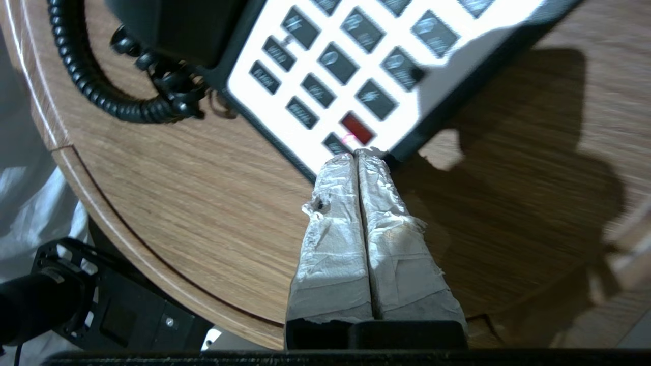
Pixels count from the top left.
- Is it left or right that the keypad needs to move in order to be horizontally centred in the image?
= left
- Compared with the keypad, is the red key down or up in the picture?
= down
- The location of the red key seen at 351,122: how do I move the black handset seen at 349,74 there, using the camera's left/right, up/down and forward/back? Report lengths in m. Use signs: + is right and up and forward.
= 0.002, -0.016, 0.008
